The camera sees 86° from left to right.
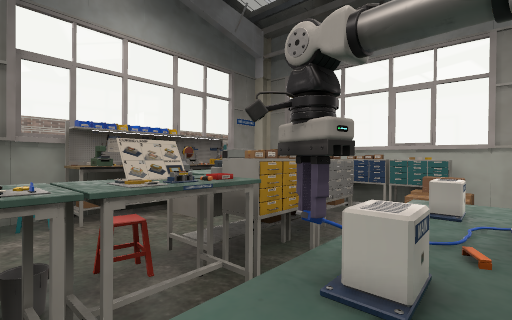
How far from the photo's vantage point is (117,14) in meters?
4.823

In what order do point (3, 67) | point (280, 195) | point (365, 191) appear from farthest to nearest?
point (365, 191) > point (3, 67) > point (280, 195)

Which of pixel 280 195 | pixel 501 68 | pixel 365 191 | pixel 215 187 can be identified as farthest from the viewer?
pixel 365 191

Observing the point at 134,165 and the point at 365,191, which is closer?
the point at 134,165

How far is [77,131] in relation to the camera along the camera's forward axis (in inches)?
168.75

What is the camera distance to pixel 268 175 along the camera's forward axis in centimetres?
226.1

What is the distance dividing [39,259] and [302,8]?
22.945 ft

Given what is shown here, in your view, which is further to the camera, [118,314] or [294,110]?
[118,314]

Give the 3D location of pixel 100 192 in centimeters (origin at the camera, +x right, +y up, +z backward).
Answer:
(-64.4, -13.5, -113.4)

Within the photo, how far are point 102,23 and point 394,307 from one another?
18.753 feet

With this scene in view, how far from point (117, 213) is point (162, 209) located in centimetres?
74.1

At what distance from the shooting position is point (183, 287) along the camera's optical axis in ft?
6.675

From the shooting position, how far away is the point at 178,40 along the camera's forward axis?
5.757 metres

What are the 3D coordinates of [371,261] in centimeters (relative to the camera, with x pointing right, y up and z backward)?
(11.8, -10.3, -27.9)

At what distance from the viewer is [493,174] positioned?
464.3cm

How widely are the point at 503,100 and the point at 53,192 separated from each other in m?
6.129

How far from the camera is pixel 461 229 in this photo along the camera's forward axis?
0.586 m

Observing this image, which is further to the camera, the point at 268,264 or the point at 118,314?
the point at 268,264

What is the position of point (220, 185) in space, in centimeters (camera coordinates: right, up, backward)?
(-21.1, -15.2, -163.0)

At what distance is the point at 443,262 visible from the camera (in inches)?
15.64

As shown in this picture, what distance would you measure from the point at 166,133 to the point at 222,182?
388.1 cm

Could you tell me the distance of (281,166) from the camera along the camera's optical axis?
239.8 centimetres

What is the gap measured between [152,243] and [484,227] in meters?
3.071
